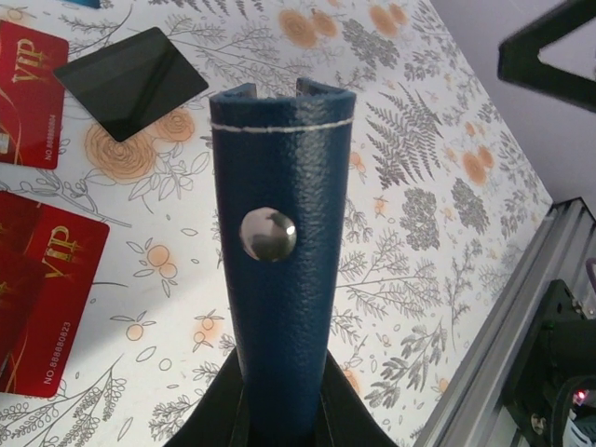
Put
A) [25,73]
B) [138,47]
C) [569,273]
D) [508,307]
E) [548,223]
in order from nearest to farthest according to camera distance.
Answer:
[25,73], [138,47], [508,307], [569,273], [548,223]

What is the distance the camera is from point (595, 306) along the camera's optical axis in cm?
52.2

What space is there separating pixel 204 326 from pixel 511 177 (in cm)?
45.0

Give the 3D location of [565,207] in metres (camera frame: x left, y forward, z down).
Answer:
(-0.391, 0.609, -0.024)

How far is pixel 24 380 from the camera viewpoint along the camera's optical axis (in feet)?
0.541

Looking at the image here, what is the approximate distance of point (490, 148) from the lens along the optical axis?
1.663 feet

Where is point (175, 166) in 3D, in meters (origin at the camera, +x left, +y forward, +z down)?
(0.075, 0.243, -0.035)

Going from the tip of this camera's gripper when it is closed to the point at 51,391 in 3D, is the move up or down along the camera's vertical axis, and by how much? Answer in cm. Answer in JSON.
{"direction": "down", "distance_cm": 4.0}

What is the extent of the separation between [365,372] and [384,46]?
1.114 feet

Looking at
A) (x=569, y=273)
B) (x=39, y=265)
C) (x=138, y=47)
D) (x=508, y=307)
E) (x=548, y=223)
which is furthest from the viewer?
(x=548, y=223)

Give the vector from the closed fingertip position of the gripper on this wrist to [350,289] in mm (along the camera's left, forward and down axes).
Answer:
(-41, 200, 13)

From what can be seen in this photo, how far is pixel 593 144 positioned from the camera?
0.576 m

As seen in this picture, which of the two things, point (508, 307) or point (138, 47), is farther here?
point (508, 307)

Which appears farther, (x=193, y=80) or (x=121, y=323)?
(x=193, y=80)

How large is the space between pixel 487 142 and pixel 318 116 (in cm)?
52.6

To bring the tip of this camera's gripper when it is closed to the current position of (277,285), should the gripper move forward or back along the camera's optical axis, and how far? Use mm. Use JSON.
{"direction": "back", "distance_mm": 45}

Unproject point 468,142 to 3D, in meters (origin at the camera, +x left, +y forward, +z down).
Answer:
(-0.198, 0.479, -0.094)

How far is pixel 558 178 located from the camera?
0.619 m

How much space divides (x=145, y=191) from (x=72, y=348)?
0.091 m

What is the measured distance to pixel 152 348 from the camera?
20.1 centimetres

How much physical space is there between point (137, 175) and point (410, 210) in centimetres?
23.9

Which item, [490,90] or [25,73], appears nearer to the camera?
[25,73]

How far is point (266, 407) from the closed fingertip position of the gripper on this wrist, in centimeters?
3.3

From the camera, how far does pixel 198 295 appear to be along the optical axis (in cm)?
22.5

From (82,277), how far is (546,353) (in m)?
0.405

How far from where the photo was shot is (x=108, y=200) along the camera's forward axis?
21.2cm

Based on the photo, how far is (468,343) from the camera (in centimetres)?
35.5
